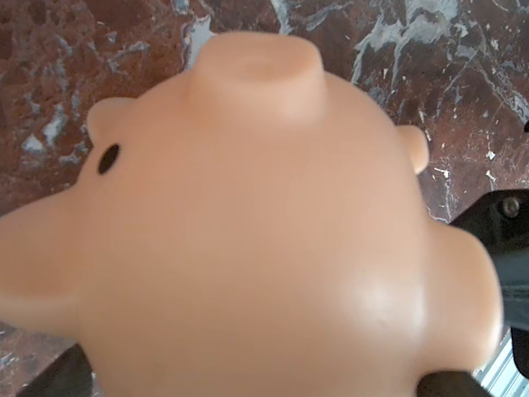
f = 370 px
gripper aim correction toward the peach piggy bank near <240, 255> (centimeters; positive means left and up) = [0.2, 4.4]
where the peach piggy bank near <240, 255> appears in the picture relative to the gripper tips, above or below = above
